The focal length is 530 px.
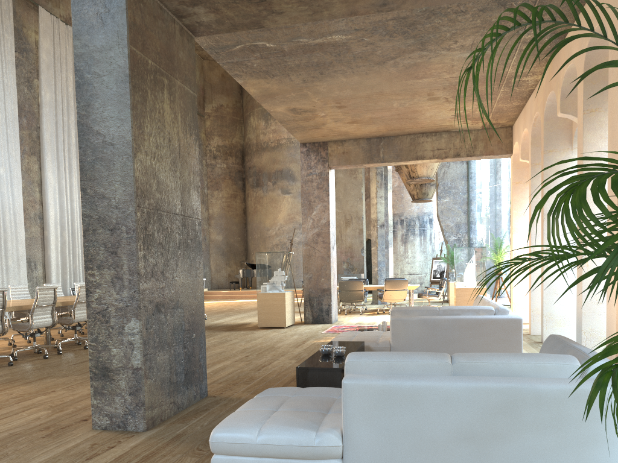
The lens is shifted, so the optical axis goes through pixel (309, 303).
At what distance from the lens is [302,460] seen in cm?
262

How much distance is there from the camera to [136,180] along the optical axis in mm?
3784

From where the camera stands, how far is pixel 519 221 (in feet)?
34.3

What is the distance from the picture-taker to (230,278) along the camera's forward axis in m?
26.9

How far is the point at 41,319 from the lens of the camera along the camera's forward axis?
760 centimetres

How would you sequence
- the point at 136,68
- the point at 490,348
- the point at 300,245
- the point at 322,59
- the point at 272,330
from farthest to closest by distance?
1. the point at 300,245
2. the point at 272,330
3. the point at 322,59
4. the point at 490,348
5. the point at 136,68

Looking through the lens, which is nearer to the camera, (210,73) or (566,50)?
(566,50)

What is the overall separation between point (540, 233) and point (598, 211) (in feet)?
9.76

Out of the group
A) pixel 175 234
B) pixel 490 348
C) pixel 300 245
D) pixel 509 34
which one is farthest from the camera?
pixel 300 245

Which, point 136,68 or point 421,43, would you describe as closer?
point 136,68

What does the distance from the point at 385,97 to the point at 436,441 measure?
280 inches

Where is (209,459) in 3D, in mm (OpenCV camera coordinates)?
(-609, 962, 3256)

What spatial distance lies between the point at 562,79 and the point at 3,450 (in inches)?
276

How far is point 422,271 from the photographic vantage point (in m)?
24.1

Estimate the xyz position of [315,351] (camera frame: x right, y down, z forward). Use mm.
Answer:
(90, 684, 7551)

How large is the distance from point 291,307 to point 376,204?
7.18 meters

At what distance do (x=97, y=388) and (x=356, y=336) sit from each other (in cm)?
311

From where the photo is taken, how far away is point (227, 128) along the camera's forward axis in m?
26.5

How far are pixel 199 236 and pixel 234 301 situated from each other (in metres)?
16.8

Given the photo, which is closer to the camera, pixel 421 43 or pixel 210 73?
pixel 421 43

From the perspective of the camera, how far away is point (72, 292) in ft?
48.6

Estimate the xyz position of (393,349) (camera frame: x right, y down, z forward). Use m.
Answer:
(0.91, 0.51, 5.76)

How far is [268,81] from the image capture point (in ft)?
24.7
